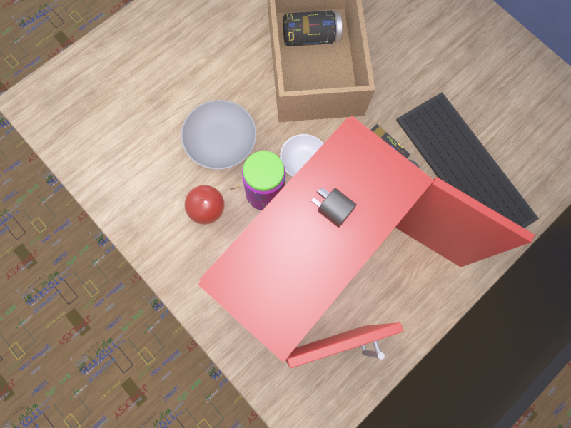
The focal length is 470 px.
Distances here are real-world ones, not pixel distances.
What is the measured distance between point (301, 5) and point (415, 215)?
1.953 feet

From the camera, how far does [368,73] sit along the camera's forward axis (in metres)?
0.984

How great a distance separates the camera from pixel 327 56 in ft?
3.689

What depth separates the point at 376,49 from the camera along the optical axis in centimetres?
113.6

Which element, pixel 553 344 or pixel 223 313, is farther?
pixel 223 313

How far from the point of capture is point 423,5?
117.1cm

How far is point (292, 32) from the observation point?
106.7cm

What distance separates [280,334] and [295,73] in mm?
665

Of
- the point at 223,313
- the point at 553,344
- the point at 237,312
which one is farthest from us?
the point at 223,313

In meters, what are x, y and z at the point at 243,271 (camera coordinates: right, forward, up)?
(-0.063, 0.707, -0.086)

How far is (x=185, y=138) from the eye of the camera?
103.7 cm

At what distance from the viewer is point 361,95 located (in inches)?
39.07

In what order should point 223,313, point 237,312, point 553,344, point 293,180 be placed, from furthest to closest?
point 223,313 > point 553,344 > point 293,180 > point 237,312

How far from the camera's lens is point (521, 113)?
3.624 ft

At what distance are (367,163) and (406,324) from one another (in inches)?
15.71

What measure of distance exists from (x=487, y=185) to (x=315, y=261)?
21.10 inches

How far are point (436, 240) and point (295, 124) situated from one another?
1.327ft

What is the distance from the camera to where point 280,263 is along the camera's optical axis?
0.711 m

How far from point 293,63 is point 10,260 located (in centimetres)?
147.5

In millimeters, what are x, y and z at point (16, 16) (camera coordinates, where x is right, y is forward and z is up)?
(-1242, 2171, 912)

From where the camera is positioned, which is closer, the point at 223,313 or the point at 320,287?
the point at 320,287

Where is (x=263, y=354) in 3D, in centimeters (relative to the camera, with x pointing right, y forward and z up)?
(-4.4, 95.4, -28.6)
